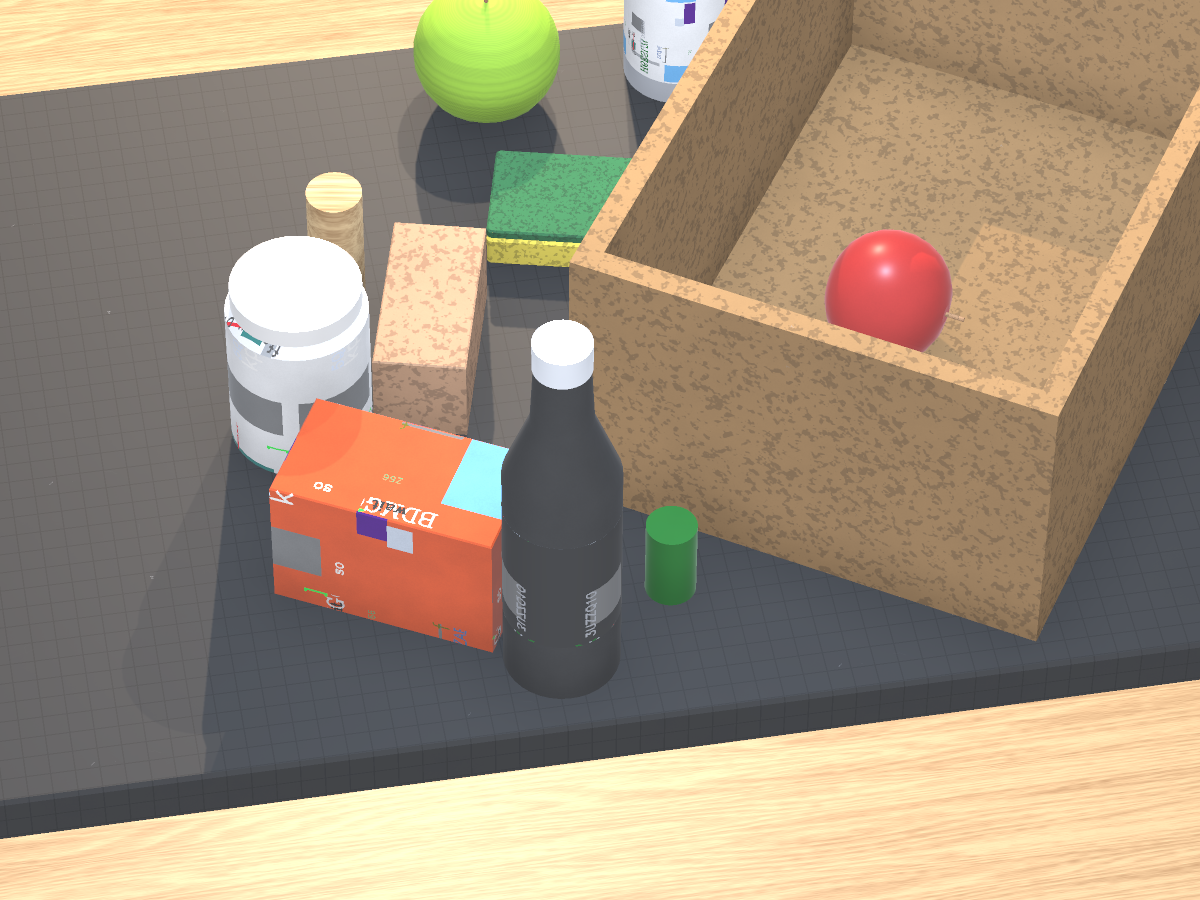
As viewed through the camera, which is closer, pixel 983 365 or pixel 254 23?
pixel 983 365

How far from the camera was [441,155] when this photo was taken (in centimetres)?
312.7

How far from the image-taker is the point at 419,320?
2971 mm

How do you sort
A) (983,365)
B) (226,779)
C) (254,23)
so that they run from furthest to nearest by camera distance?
1. (254,23)
2. (983,365)
3. (226,779)

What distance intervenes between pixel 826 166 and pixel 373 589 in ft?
1.330

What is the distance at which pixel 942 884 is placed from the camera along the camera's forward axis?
365.6 centimetres

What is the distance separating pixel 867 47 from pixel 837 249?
15.8cm

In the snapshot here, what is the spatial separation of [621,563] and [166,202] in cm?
41.5

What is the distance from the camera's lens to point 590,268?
9.298ft

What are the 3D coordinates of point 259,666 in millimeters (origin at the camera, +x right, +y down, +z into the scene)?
(-173, 110, 2881)

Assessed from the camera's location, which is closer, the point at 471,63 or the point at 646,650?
the point at 646,650

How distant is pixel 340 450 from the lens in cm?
287.0

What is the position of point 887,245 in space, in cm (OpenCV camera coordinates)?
(15.1, -10.7, 298.1)

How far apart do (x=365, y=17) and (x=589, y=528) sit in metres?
1.472

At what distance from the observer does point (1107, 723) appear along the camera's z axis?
12.293ft

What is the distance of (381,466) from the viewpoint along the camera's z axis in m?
2.863

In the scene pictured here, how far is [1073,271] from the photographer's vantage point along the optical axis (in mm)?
3067
